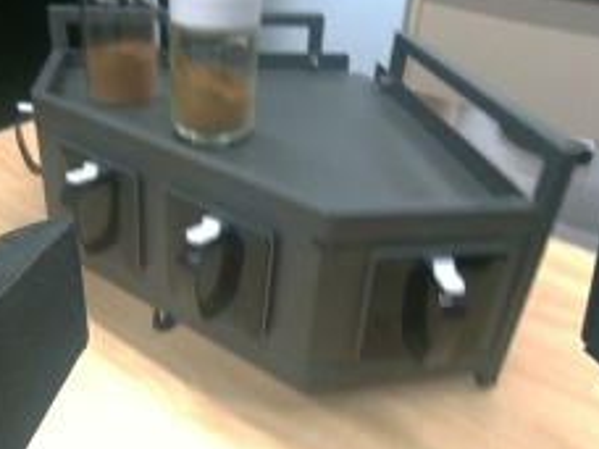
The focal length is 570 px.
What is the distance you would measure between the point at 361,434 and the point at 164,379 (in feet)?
0.444

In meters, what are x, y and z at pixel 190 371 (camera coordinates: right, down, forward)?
(-0.075, 0.101, 0.397)

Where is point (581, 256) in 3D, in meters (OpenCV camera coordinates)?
(0.271, 0.030, 0.556)

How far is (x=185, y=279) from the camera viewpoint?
353mm

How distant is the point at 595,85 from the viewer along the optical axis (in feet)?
4.876

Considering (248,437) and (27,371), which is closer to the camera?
(27,371)

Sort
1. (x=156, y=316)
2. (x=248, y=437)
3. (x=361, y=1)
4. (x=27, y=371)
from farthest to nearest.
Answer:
(x=361, y=1)
(x=156, y=316)
(x=248, y=437)
(x=27, y=371)

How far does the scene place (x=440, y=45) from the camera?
1673 millimetres

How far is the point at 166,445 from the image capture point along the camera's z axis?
0.347 m

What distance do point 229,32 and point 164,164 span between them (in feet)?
0.312

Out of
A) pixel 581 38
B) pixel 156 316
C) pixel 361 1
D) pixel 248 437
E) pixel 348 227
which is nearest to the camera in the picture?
pixel 348 227

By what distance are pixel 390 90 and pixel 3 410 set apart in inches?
19.40

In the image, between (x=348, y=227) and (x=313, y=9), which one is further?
(x=313, y=9)

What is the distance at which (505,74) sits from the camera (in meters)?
1.604

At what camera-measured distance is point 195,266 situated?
13.11 inches

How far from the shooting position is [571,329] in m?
0.464

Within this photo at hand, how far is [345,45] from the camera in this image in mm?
1820

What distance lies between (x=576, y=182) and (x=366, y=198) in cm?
196.8

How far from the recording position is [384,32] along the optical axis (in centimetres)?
172.7

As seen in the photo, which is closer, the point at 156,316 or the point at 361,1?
the point at 156,316

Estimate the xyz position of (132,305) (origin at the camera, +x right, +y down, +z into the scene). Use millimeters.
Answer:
(-131, 64, 448)

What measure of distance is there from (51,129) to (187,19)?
0.136 m

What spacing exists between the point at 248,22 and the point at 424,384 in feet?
0.893
